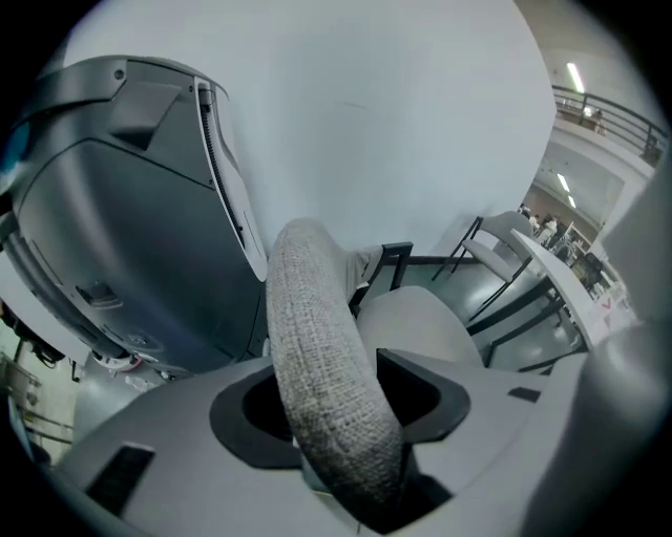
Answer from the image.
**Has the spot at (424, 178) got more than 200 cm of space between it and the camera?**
No

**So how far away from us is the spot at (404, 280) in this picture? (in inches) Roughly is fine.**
Approx. 49 in

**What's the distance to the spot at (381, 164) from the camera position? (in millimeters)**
Approx. 748 mm

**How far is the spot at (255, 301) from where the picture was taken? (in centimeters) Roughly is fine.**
Approx. 56 cm

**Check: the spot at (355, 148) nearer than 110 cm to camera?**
Yes

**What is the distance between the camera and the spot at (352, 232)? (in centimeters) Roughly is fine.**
Approx. 104 cm

